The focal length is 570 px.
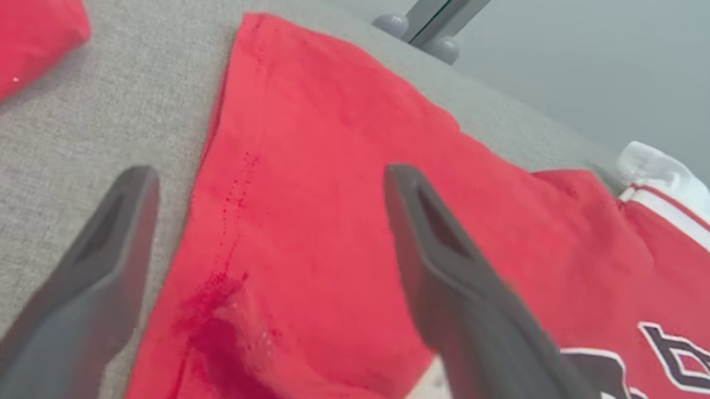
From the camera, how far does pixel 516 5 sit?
2.032 feet

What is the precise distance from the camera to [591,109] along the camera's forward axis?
0.76 meters

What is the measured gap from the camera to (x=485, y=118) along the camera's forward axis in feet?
1.10

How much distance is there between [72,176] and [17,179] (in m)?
0.01

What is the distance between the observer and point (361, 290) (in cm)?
20.5

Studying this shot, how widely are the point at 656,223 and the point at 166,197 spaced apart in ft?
0.89

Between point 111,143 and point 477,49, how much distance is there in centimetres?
55.9

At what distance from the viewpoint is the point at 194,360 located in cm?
15.4

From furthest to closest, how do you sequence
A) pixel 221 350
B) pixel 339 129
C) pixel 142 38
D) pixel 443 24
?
pixel 443 24
pixel 339 129
pixel 142 38
pixel 221 350

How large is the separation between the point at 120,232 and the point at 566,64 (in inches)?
27.07

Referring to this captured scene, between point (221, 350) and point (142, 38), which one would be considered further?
point (142, 38)

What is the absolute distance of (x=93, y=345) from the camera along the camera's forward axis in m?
0.07

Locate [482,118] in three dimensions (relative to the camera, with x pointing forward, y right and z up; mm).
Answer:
(332, 71, 46)

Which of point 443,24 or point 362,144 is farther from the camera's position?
point 443,24

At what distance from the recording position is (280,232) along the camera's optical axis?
0.20 metres

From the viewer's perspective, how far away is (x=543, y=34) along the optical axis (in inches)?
25.73

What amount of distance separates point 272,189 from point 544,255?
0.13 meters

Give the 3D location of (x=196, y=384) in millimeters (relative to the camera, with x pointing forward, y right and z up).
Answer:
(152, -41, -47)

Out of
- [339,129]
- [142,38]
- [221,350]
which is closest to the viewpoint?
[221,350]

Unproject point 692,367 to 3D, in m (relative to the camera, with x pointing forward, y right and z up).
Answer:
(0.283, 0.146, -0.072)

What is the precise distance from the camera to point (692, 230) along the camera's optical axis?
0.34 metres

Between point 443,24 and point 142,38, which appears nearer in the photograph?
point 142,38
